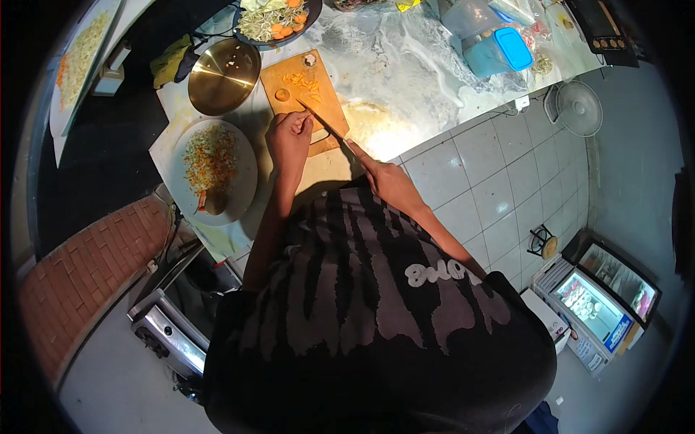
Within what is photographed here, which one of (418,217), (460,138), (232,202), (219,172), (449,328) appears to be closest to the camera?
(449,328)

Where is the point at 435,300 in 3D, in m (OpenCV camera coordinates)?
(0.082, 0.074, 0.196)

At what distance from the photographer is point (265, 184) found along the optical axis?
1.555 feet

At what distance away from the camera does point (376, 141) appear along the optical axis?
466 millimetres

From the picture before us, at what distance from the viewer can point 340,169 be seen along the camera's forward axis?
48.3cm

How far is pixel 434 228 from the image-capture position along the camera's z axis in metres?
0.37

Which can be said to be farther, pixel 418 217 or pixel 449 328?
pixel 418 217

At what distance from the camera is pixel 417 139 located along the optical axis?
1.529 feet

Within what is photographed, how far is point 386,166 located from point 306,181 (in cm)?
18.9

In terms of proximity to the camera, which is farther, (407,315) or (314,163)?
(314,163)

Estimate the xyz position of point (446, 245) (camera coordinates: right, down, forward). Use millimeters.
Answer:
(168, 38, 366)

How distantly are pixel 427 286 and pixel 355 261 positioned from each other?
3.20 inches

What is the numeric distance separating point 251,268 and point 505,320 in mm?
399

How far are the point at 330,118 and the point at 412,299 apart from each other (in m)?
0.38

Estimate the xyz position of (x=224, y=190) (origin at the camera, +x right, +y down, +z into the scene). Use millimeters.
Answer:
(-293, -77, 454)

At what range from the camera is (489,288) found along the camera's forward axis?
201 millimetres

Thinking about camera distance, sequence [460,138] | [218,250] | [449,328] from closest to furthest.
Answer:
[449,328], [218,250], [460,138]

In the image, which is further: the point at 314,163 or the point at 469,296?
the point at 314,163

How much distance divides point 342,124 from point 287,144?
127 mm

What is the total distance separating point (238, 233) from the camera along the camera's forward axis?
51.5 centimetres

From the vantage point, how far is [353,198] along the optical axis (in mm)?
377

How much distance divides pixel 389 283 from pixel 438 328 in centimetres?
6.9

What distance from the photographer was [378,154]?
1.569 ft
